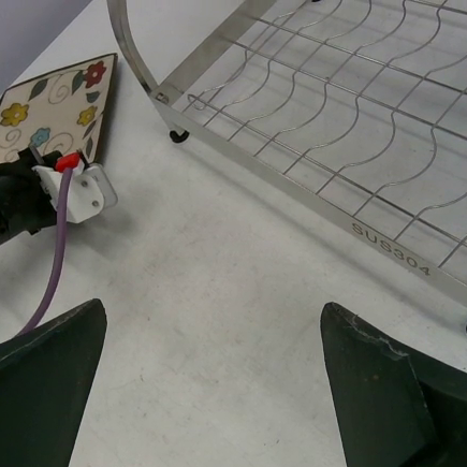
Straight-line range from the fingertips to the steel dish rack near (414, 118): 0.358 m.
